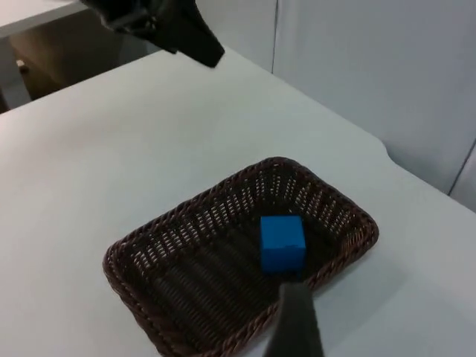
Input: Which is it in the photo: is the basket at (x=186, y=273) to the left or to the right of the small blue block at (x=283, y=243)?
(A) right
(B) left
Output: (B)
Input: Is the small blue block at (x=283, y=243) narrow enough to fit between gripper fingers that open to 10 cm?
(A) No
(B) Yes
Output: (B)
